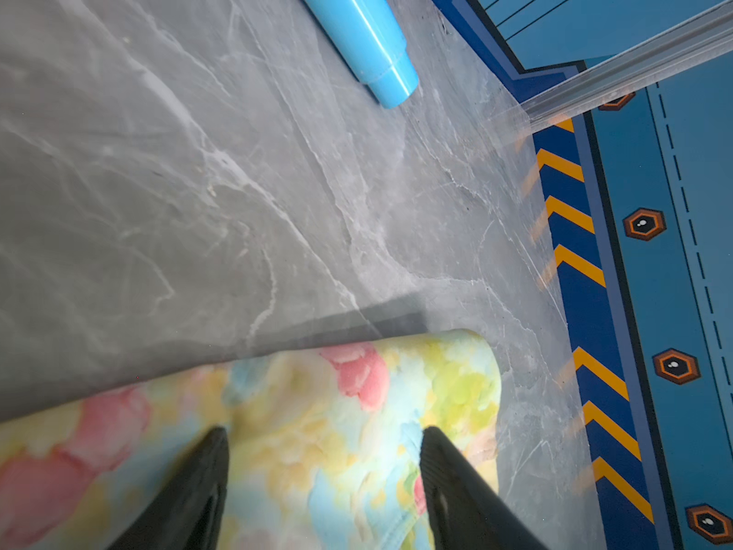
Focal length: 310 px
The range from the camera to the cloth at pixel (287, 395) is 4.0 inches.
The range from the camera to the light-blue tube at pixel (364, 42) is 6.1 inches.
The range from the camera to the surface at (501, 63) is 18.6 inches.
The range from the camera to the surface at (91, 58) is 3.2 inches.
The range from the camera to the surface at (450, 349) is 6.3 inches.
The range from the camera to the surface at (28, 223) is 2.6 inches.
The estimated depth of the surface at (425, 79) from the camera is 10.2 inches.
